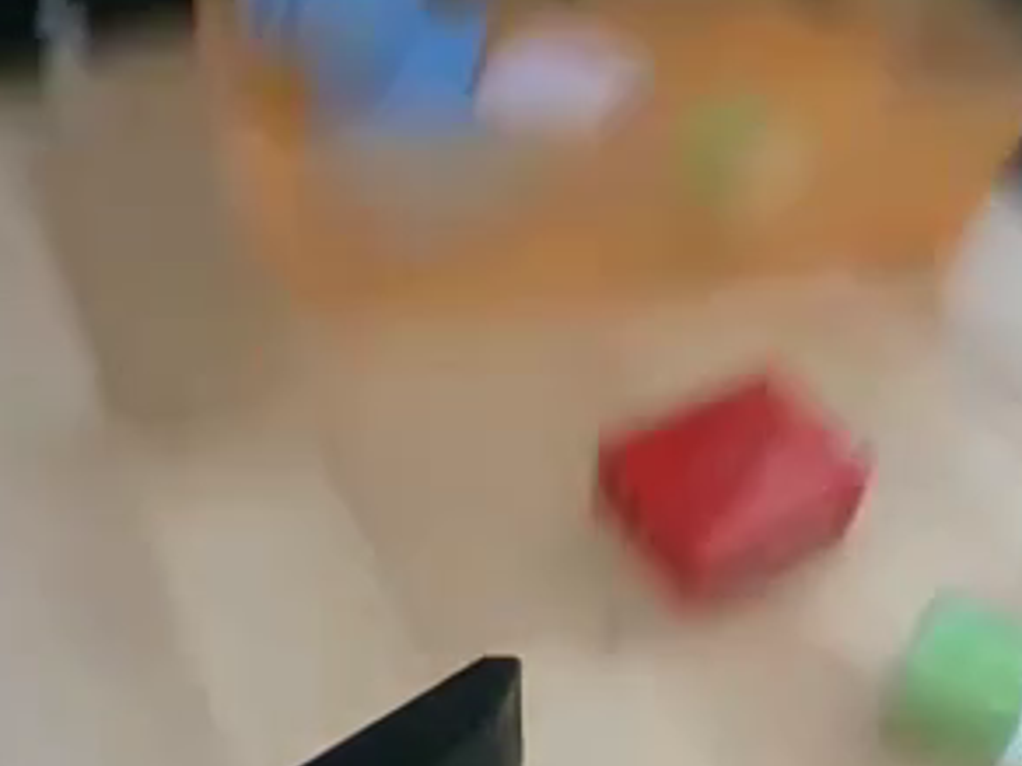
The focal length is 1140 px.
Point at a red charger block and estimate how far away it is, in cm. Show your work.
Location: (736, 480)
Endpoints: (701, 402), (774, 573)
Size in pixels = √((774 − 701)² + (573 − 402)²) = 186 px
Physical size ≈ 4.9 cm
Depth = focal length × physical size ÷ size in pixels = 1140 × 4.9 ÷ 186 = 30.0 cm
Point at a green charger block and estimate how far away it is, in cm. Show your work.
Location: (960, 697)
Endpoints: (951, 762), (1005, 618)
Size in pixels = √((1005 − 951)² + (762 − 618)²) = 154 px
Physical size ≈ 3.6 cm
Depth = focal length × physical size ÷ size in pixels = 1140 × 3.6 ÷ 154 = 26.6 cm
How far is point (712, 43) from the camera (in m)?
0.480
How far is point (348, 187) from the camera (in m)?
0.303
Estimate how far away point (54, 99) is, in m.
0.397
